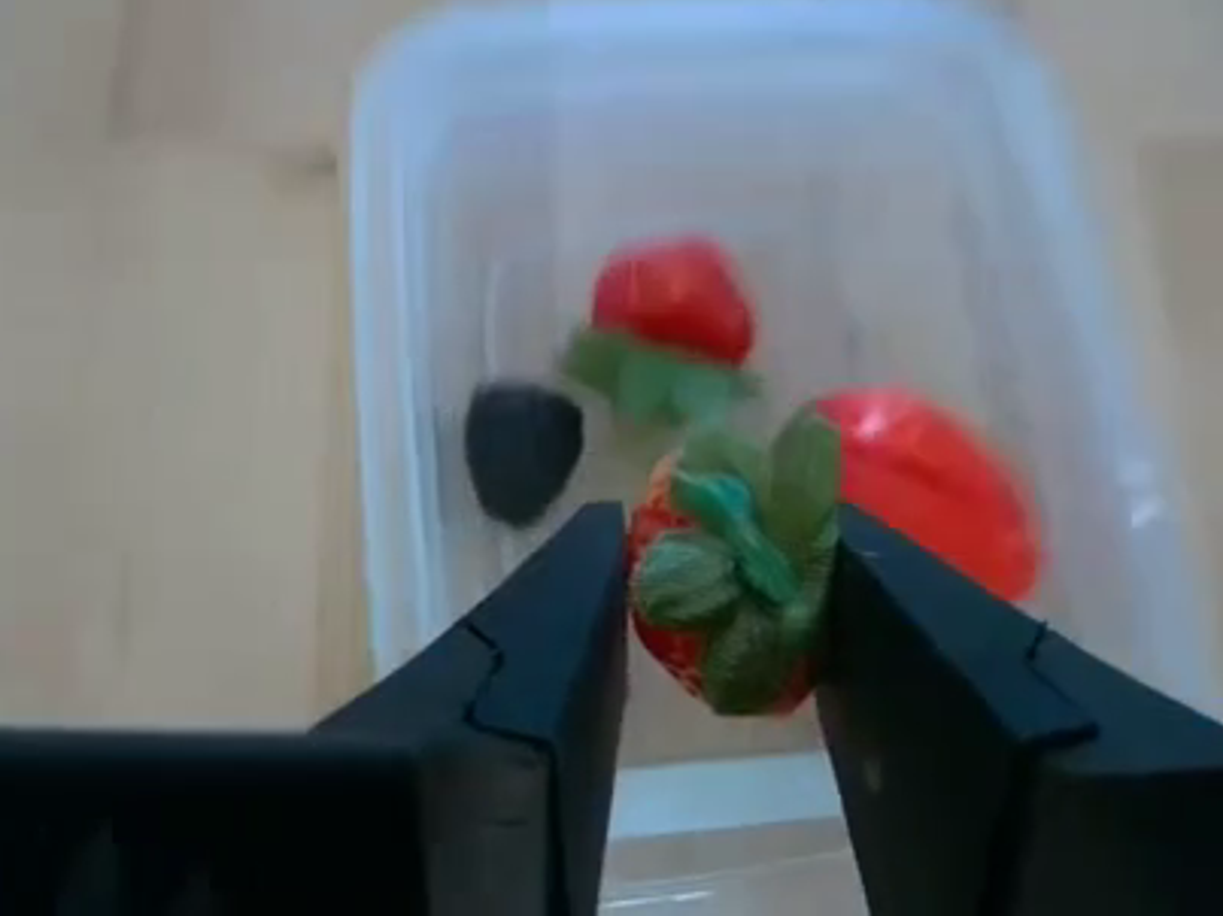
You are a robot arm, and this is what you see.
> If a tape measure were stretched from the red strawberry located at column 723, row 605 to the dark berry, which way would it unroll in the image, left or right?
(A) left
(B) right
A
> A lid slides in horizontally and hides the dark berry only after hiding the larger round red fruit located at column 936, row 492. From which side of the image does it enter: left or right?
(A) left
(B) right
B
> From the viewpoint of someone facing the lens, which side is the larger round red fruit located at column 936, row 492 on when compared to the red strawberry located at column 723, row 605, left or right?
(A) right
(B) left
B
> If the camera faces along -z, as in OpenGL, which would have the smaller z coordinate, the dark berry or the red strawberry located at column 723, row 605?
(A) the dark berry
(B) the red strawberry
A
> Which of the red strawberry located at column 723, row 605 or the larger round red fruit located at column 936, row 492 could a straight wire from the camera reach using the shorter length?
(A) the larger round red fruit
(B) the red strawberry
B
